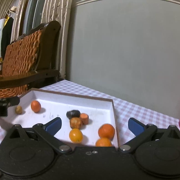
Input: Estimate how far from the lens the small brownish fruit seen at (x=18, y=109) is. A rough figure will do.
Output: That's 0.28 meters.
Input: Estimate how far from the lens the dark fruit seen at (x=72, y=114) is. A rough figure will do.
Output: That's 0.29 meters.
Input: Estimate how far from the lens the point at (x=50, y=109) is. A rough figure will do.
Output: That's 0.34 meters.
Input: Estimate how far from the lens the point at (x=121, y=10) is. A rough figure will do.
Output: That's 0.39 meters.
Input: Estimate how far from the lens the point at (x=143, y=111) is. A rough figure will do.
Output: That's 0.38 meters.
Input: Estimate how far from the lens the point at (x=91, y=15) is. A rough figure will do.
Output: That's 0.49 meters.
